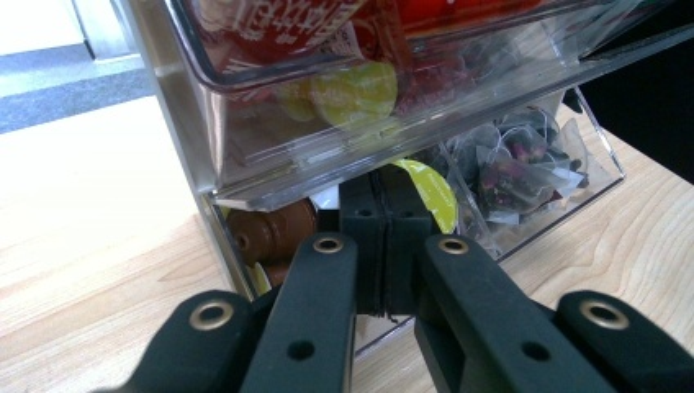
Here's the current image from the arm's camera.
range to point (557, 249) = 29.8 cm.
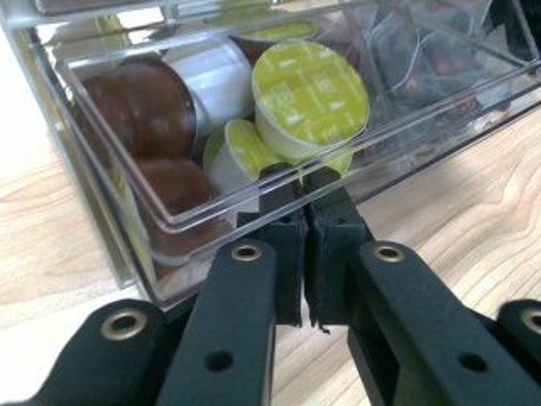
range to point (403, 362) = 5.5 cm.
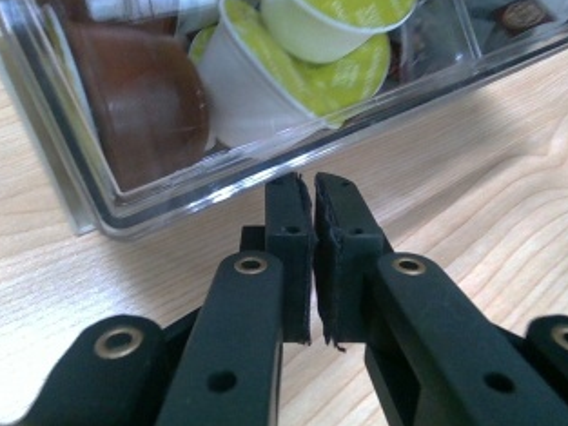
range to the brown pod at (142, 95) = 9.1 cm.
